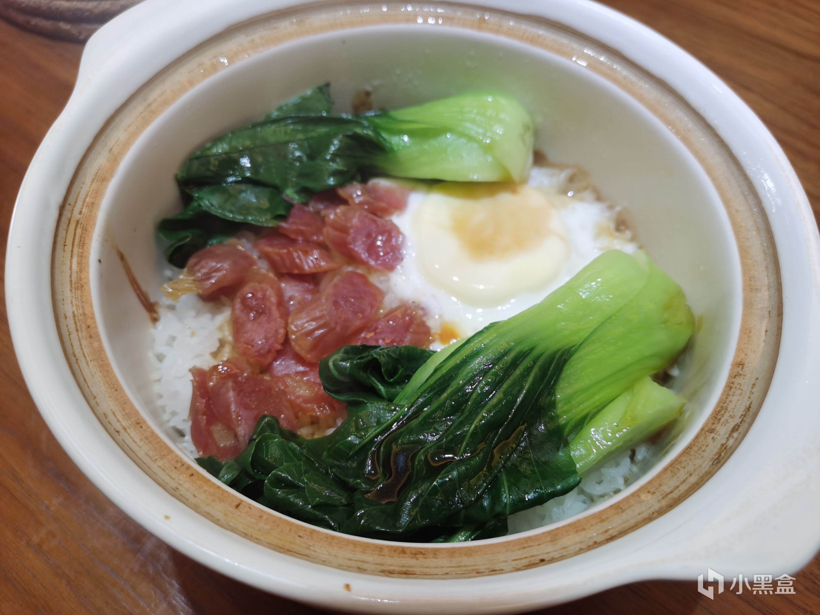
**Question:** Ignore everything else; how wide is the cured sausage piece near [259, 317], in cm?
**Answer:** Somewhere near 1.7 centimeters.

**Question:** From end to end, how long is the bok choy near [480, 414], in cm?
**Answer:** 11.8 centimeters, roughly.

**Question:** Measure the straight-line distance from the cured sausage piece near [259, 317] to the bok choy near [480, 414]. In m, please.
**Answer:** approx 0.077 meters

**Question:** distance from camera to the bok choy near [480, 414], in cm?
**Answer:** 16.1 centimeters.

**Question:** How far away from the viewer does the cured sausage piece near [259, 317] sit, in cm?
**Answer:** The depth is 19.9 centimeters.

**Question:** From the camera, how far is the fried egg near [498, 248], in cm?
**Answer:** I'd say 21.2 centimeters.

